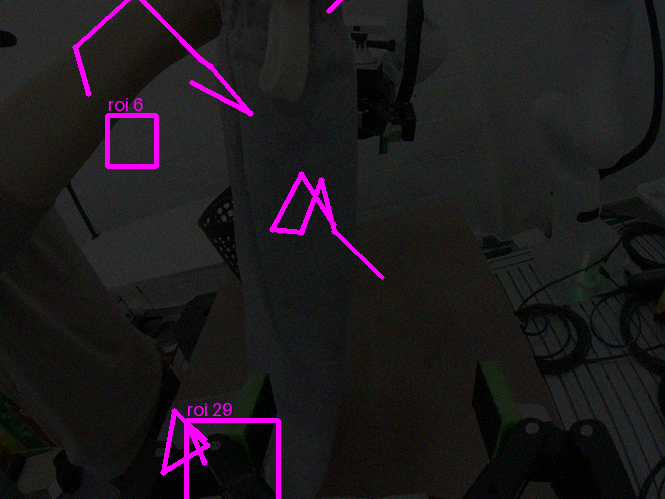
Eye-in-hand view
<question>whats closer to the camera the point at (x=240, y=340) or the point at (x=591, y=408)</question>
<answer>The point at (x=591, y=408)</answer>
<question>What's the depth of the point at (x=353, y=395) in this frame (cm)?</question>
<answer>Roughly 51 cm</answer>
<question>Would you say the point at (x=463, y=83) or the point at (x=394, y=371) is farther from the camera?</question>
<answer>The point at (x=463, y=83)</answer>
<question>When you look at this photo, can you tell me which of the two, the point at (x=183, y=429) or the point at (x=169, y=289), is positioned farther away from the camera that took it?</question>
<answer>The point at (x=169, y=289)</answer>
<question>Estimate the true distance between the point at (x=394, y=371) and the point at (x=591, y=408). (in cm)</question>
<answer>Roughly 36 cm</answer>
